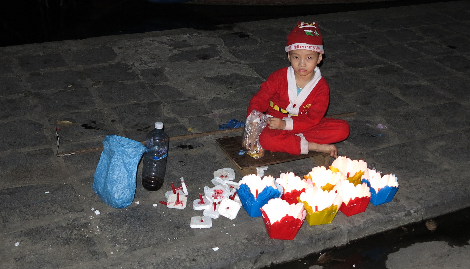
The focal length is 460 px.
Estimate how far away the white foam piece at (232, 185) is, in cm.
320.1
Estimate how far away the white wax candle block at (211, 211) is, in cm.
292.2
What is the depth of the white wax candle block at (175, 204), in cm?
298.6
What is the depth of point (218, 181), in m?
3.230
